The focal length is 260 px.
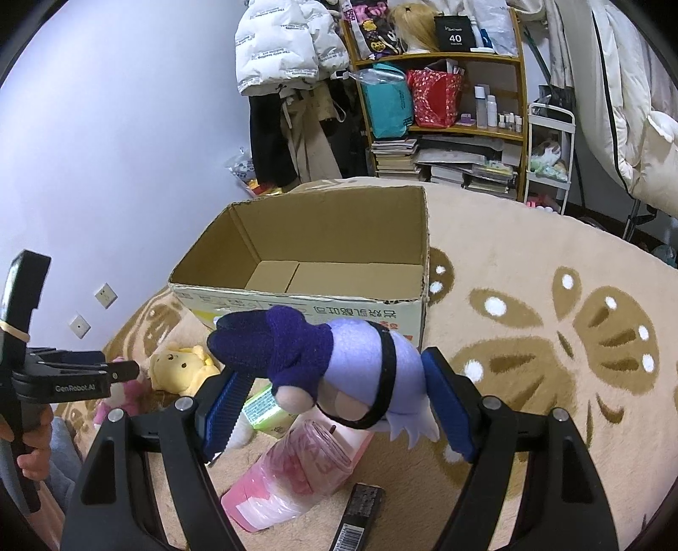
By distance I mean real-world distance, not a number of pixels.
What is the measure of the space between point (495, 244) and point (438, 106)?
0.806 metres

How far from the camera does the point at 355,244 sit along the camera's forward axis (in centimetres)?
31.1

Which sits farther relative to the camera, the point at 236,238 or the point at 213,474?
the point at 236,238

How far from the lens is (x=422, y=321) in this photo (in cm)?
16.8

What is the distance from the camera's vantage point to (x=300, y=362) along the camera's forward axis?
92 mm

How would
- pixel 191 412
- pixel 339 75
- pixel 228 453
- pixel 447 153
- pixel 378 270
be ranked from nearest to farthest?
pixel 191 412 < pixel 228 453 < pixel 378 270 < pixel 339 75 < pixel 447 153

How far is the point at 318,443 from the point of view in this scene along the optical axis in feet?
0.438

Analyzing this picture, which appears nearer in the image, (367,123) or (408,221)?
(408,221)

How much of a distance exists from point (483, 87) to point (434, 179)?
483 mm

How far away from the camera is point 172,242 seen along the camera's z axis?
1.043 metres

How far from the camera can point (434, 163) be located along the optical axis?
3.256 feet

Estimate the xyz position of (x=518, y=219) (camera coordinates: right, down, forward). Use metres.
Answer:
(0.305, -0.104, 0.355)

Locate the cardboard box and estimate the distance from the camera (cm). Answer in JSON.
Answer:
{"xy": [318, 305], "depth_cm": 17.3}

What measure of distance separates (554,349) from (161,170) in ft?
4.403

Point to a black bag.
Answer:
(454, 32)

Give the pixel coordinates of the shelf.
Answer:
(440, 59)

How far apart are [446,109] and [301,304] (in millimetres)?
1023

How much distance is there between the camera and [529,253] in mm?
294

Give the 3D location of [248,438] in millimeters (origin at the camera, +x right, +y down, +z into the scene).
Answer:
(-86, 151, 209)

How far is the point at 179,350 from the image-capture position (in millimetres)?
262
